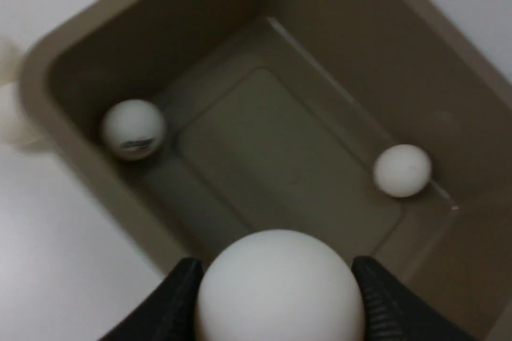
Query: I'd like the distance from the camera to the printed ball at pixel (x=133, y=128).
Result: From the lens, the printed ball at pixel (x=133, y=128) is about 26.9 cm away.
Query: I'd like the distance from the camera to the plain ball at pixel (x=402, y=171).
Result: From the lens, the plain ball at pixel (x=402, y=171) is about 31.4 cm away.
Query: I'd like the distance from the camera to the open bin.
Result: From the lens, the open bin is about 20.5 cm away.
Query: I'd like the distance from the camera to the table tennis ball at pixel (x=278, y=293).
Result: From the lens, the table tennis ball at pixel (x=278, y=293) is about 9.5 cm away.
